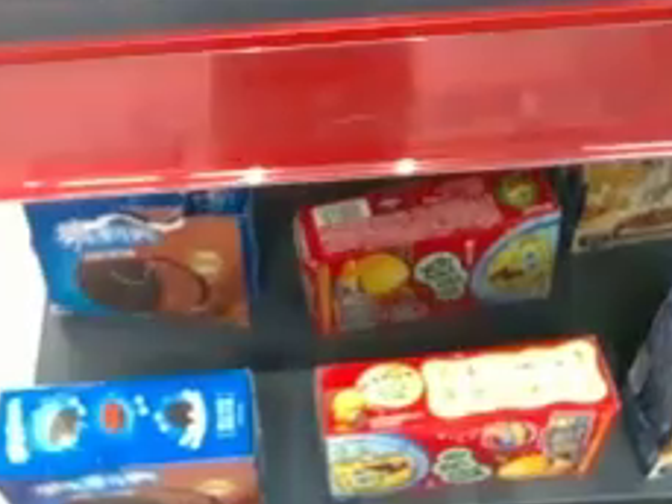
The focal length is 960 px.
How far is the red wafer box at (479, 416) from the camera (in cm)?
47.0
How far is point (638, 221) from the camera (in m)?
0.575
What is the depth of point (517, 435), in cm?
47.9
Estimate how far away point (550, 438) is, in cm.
48.2
